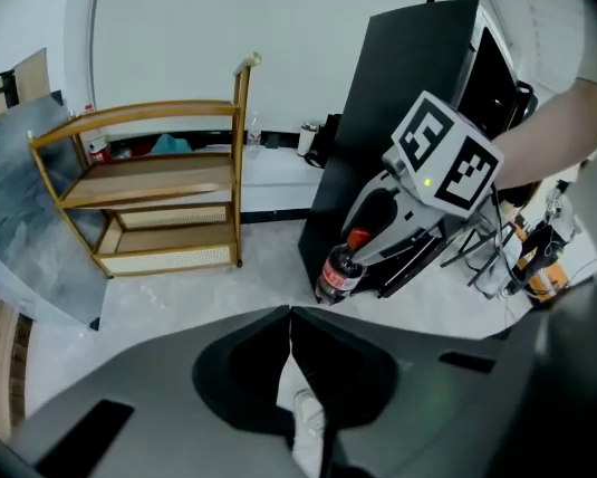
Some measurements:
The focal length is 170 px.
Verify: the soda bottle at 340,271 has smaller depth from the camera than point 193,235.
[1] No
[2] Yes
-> 2
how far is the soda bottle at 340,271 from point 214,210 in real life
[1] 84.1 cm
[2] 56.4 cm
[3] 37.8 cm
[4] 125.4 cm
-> 1
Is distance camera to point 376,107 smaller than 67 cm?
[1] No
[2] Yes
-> 2
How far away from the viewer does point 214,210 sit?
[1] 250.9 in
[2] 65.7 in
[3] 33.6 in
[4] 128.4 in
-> 3
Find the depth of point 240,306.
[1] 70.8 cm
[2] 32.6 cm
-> 1
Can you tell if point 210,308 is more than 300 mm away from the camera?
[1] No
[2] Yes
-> 2
